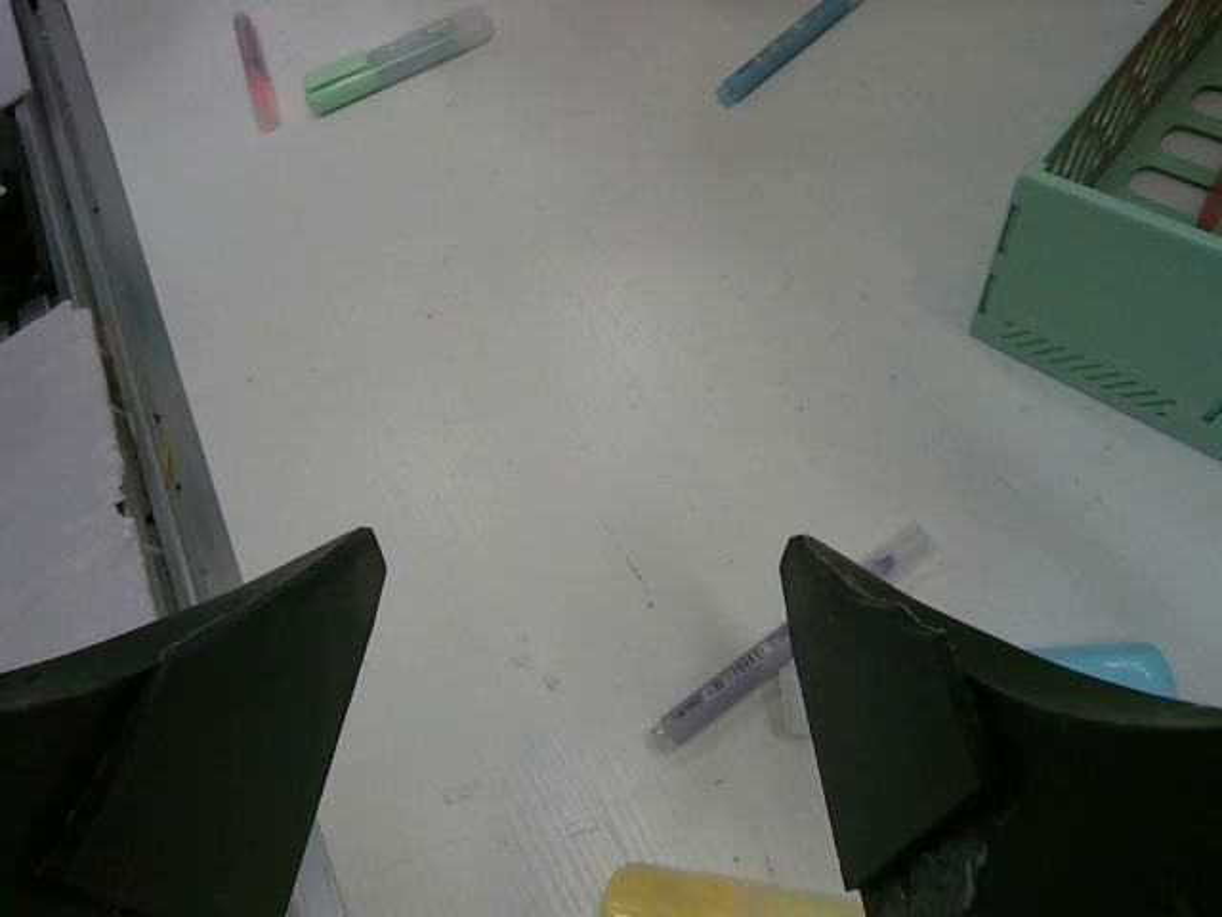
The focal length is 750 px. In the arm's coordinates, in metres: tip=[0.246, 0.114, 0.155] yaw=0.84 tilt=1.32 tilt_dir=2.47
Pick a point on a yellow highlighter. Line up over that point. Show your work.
Yellow highlighter: pixel (638, 889)
Going straight down, the gripper lands at: (682, 671)
Offset right in the image ≈ -0.014 m
Offset up in the image ≈ -0.070 m
Image right, in the arm's axes = (cos(yaw), sin(yaw)) = (cos(0.84), sin(0.84)) = (0.667, 0.745)
Image up, in the arm's axes = (-sin(yaw), cos(yaw)) = (-0.745, 0.667)
Move = offset right × image right + offset up × image up = -0.014 × (0.667, 0.745) + (-0.070) × (-0.745, 0.667) = (0.043, -0.057) m
Goal = tip + move = (0.246, 0.114) + (0.043, -0.057) = (0.289, 0.057) m
Distance to move = √(0.043² + (-0.057)²) = 0.071 m
Lined up before moving (within 0.02 m)? 0.071 ≥ 0.02, so no
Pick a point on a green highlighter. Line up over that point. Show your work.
Green highlighter: pixel (346, 81)
Going straight down, the gripper lands at: (682, 671)
Offset right in the image ≈ -0.185 m
Offset up in the image ≈ 0.346 m
Image right, in the arm's axes = (cos(yaw), sin(yaw)) = (cos(0.84), sin(0.84)) = (0.667, 0.745)
Image up, in the arm's axes = (-sin(yaw), cos(yaw)) = (-0.745, 0.667)
Move = offset right × image right + offset up × image up = -0.185 × (0.667, 0.745) + 0.346 × (-0.745, 0.667) = (-0.381, 0.093) m
Goal = tip + move = (0.246, 0.114) + (-0.381, 0.093) = (-0.135, 0.207) m
Distance to move = √((-0.381)² + 0.093²) = 0.392 m
Lined up before moving (within 0.02 m)? 0.392 ≥ 0.02, so no
